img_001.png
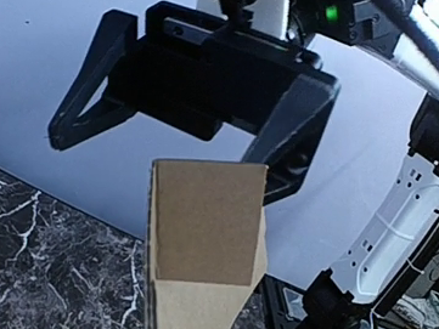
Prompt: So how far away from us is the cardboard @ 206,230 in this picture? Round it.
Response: Roughly 15cm.

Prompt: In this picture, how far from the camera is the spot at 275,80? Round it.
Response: Roughly 20cm.

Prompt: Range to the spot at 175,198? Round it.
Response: Roughly 15cm.

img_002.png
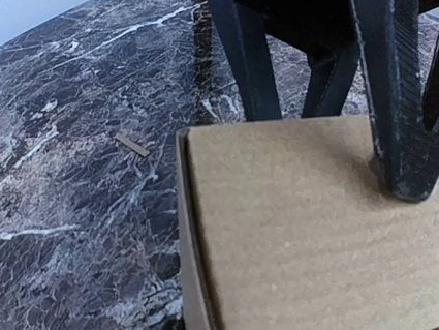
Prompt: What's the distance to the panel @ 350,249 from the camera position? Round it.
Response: Roughly 6cm.

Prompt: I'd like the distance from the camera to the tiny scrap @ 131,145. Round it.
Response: Roughly 23cm.

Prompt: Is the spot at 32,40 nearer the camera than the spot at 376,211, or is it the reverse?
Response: The spot at 376,211.

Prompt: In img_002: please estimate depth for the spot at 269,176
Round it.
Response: Roughly 8cm.

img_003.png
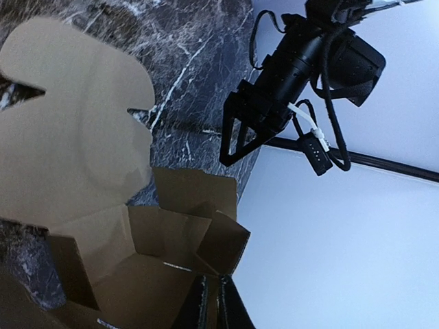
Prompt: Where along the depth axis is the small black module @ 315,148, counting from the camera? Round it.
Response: Roughly 26cm.

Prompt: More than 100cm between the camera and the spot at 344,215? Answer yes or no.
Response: No.

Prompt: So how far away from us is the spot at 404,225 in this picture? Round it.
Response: Roughly 61cm.

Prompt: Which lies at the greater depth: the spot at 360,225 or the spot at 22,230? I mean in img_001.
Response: The spot at 360,225.

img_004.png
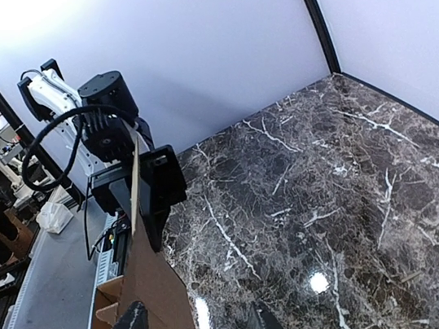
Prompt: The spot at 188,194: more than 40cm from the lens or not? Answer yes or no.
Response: Yes.

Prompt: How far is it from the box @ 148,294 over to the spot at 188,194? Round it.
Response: Roughly 50cm.

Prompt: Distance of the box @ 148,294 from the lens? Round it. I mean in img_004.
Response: Roughly 18cm.

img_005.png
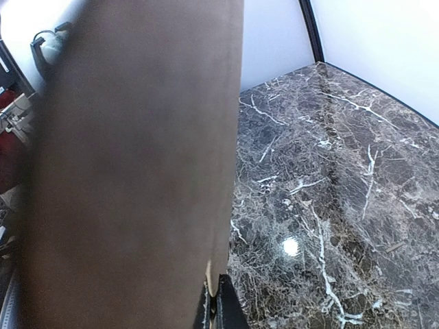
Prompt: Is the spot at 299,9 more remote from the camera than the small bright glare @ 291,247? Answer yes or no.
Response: Yes.

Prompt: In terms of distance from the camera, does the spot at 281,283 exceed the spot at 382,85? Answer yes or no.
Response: No.

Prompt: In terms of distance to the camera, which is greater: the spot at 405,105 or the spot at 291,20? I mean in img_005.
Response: The spot at 291,20.

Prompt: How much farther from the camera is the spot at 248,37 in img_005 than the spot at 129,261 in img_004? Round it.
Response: 53cm.

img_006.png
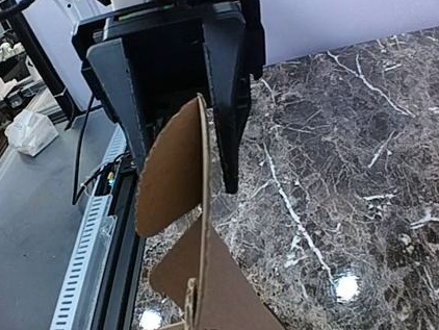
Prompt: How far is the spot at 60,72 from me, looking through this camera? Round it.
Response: Roughly 80cm.

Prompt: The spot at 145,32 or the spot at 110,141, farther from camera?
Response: The spot at 110,141.

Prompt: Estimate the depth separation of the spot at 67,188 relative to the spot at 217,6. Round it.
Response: Roughly 48cm.

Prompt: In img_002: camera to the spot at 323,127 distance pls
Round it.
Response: Roughly 9cm.

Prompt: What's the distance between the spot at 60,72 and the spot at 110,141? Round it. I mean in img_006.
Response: Roughly 26cm.

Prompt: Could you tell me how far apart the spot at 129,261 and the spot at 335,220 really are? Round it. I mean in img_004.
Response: Roughly 36cm.

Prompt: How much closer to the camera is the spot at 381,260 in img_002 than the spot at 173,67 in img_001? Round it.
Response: 17cm.

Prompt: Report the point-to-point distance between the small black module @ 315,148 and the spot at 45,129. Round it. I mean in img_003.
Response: Roughly 28cm.

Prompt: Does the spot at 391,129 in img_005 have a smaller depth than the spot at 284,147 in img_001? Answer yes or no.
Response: No.

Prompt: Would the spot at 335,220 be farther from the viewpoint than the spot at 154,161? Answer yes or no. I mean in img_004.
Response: Yes.

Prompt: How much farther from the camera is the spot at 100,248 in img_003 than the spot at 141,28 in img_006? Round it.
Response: 5cm.

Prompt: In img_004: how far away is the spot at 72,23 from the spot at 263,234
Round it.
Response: Roughly 74cm.

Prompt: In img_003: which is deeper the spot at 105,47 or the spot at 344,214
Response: The spot at 344,214.

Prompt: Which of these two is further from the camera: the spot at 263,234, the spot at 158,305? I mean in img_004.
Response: The spot at 263,234.

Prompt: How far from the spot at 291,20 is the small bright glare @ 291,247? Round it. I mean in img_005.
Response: Roughly 75cm.

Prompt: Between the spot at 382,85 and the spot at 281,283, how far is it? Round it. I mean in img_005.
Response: Roughly 58cm.

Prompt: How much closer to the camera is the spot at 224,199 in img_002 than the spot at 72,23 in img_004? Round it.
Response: 58cm.

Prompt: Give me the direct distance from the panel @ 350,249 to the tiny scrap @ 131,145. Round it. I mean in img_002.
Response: Roughly 19cm.

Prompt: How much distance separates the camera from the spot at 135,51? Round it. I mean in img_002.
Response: Roughly 32cm.

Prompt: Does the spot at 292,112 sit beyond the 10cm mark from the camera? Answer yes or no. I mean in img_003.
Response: Yes.

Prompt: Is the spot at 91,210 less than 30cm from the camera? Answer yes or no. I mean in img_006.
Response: No.

